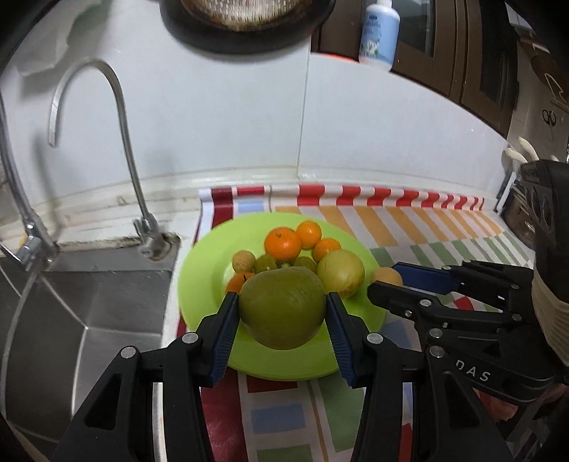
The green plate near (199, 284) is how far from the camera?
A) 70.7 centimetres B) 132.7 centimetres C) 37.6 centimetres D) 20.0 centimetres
D
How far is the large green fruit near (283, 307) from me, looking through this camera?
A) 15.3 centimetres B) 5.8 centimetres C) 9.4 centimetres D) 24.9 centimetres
C
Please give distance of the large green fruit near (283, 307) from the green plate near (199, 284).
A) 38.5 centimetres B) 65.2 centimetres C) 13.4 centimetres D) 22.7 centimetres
C
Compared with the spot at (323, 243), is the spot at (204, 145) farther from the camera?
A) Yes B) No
A
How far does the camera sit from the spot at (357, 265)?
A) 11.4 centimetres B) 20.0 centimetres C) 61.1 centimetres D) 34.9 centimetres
B
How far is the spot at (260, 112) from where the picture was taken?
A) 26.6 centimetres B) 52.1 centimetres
A
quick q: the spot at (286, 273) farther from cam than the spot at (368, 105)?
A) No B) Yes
A
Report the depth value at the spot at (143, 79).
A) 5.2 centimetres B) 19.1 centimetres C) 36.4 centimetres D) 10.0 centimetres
B
